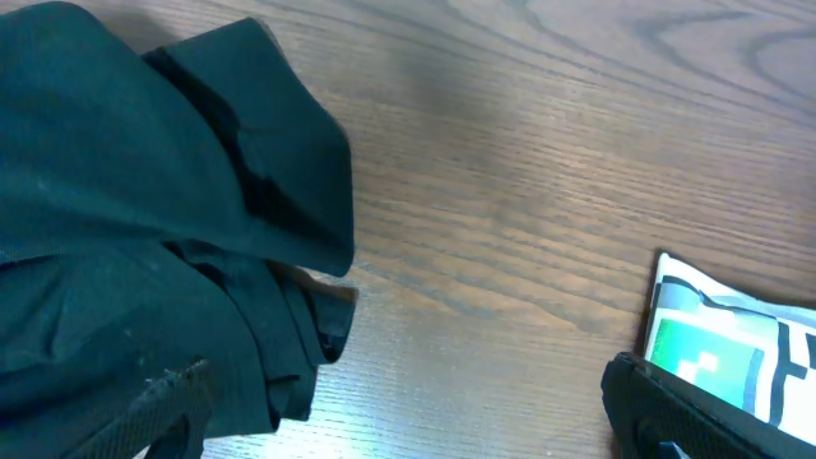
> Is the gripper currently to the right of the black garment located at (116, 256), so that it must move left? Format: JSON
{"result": true}
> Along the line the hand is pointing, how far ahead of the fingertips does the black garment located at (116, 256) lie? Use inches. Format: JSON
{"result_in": 4.9}
